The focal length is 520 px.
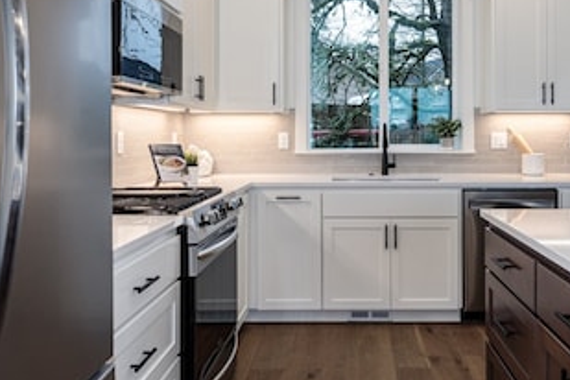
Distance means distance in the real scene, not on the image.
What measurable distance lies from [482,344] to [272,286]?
51.8 inches

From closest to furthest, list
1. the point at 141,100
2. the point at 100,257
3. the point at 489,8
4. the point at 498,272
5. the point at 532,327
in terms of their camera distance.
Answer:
1. the point at 100,257
2. the point at 532,327
3. the point at 498,272
4. the point at 141,100
5. the point at 489,8

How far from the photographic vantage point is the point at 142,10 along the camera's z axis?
2194 mm

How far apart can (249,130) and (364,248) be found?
4.07 ft

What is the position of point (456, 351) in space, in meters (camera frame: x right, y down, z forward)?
(0.98, 0.90, 2.95)

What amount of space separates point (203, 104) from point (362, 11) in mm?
1451

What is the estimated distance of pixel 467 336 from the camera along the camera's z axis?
3148 mm

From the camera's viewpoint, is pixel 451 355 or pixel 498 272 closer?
pixel 498 272

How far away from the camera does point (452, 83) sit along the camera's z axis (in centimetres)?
379

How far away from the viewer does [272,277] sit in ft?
11.3

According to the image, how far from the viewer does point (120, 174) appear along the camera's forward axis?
9.38 feet

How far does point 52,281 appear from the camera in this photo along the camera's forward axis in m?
0.99

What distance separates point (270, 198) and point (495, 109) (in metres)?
1.68

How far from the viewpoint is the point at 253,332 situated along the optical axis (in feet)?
11.1

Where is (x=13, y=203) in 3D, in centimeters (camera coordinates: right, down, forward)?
(-36, 1, 77)

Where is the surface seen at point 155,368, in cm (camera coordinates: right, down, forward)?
(-40, 56, 184)

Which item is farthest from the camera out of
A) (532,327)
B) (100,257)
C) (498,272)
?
(498,272)

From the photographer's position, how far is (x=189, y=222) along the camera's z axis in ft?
6.64

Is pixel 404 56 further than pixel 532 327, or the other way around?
pixel 404 56

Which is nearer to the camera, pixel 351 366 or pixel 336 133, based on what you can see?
pixel 351 366

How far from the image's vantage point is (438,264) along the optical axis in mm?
3302

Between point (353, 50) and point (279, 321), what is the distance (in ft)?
6.58

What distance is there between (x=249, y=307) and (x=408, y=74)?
2015 millimetres
